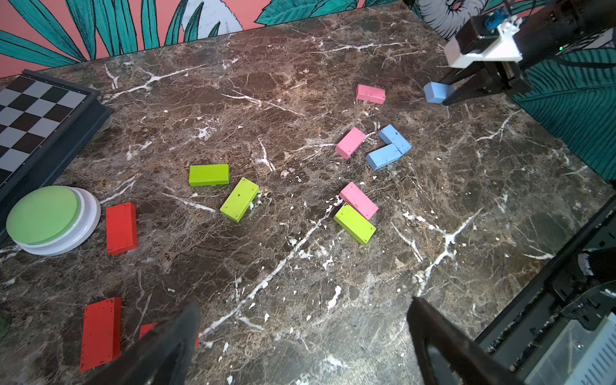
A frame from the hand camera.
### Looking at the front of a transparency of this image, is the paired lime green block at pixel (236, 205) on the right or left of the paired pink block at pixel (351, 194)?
left

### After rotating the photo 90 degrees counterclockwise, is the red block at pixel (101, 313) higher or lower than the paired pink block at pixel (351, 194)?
lower

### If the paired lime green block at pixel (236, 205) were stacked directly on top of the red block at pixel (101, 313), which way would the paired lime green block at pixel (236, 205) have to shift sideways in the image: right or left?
left

